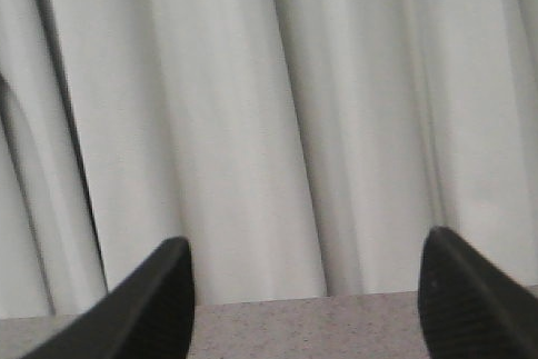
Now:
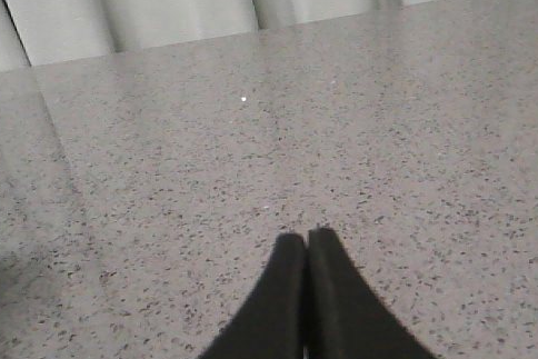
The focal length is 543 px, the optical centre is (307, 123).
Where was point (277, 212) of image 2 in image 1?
out of view
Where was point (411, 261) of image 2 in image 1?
out of view
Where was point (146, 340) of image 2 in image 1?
out of view
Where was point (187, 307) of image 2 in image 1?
out of view
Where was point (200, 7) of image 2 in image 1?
[274, 268]
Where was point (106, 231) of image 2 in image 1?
out of view
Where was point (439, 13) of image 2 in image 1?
hidden
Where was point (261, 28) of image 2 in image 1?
[329, 290]
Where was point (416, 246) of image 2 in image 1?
out of view
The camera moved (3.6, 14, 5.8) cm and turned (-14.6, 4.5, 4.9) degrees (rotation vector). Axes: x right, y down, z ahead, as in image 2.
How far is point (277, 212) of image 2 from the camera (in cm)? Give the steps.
Same point in image 1: out of view, so can't triangulate
Depth by eye: about 28.3 cm
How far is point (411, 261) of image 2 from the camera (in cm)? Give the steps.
Same point in image 1: out of view, so can't triangulate
Depth by eye: about 23.5 cm
